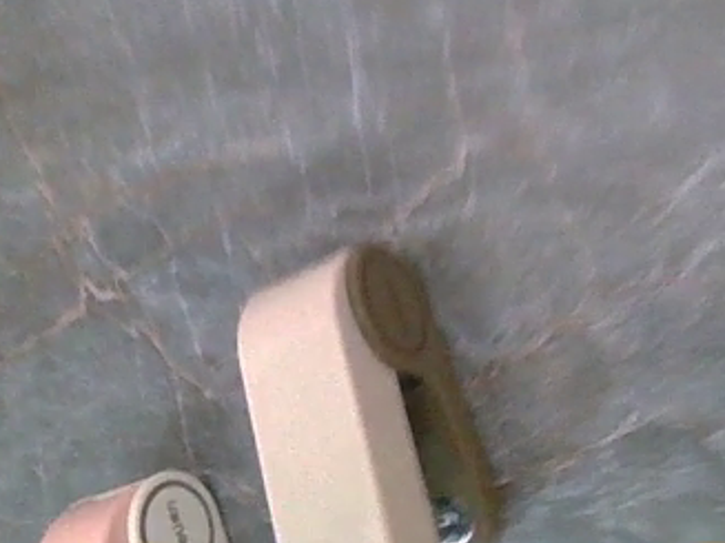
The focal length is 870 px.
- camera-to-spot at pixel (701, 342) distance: 14.8 cm
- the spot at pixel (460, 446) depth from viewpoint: 16.2 cm
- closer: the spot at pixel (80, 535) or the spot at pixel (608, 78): the spot at pixel (608, 78)
